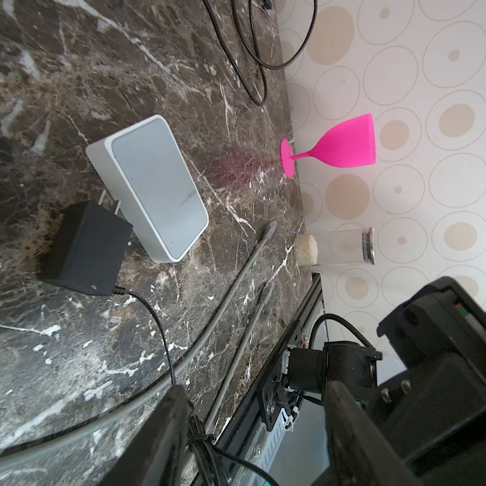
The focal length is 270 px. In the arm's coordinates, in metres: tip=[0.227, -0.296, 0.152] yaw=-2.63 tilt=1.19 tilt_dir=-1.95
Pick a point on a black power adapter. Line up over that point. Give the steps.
Black power adapter: at (88, 248)
Where the gripper would land: (30, 358)
Error right in the picture ~ 0.012 m
Error up in the picture ~ 0.059 m
Picture right, in the arm's axes = (cos(yaw), sin(yaw)) = (cos(-2.63), sin(-2.63)) = (-0.872, -0.490)
Picture up, in the arm's axes = (-sin(yaw), cos(yaw)) = (0.490, -0.872)
Move = error right * picture right + error up * picture up = 0.012 * (-0.872, -0.490) + 0.059 * (0.490, -0.872) = (0.018, -0.057) m
New position = tip + move = (0.227, -0.296) + (0.018, -0.057) = (0.245, -0.353) m
Length of the move = sqrt(0.018**2 + (-0.057)**2) = 0.060 m
Lined up already (within 0.02 m)? 0.060 >= 0.02, so no
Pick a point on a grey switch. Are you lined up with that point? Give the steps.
Grey switch: at (149, 187)
Where the gripper would land: (30, 358)
Error right in the picture ~ 0.056 m
Error up in the picture ~ 0.110 m
Picture right, in the arm's axes = (cos(yaw), sin(yaw)) = (cos(-2.63), sin(-2.63)) = (-0.872, -0.490)
Picture up, in the arm's axes = (-sin(yaw), cos(yaw)) = (0.490, -0.872)
Move = error right * picture right + error up * picture up = 0.056 * (-0.872, -0.490) + 0.110 * (0.490, -0.872) = (0.005, -0.123) m
New position = tip + move = (0.227, -0.296) + (0.005, -0.123) = (0.232, -0.419) m
Length of the move = sqrt(0.005**2 + (-0.123)**2) = 0.123 m
Lined up (within 0.02 m)? 0.123 >= 0.02, so no
